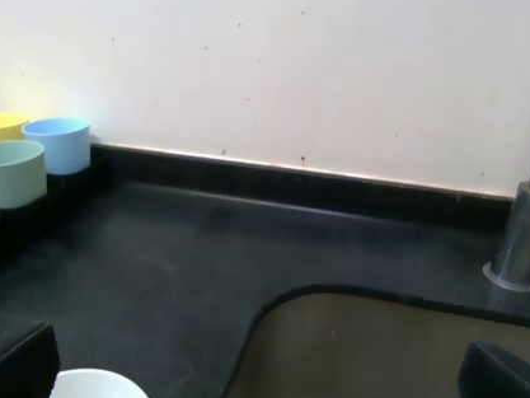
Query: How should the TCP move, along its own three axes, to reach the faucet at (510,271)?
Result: right by 223 mm / down by 152 mm / forward by 237 mm
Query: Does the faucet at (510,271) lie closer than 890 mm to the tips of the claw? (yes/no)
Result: yes
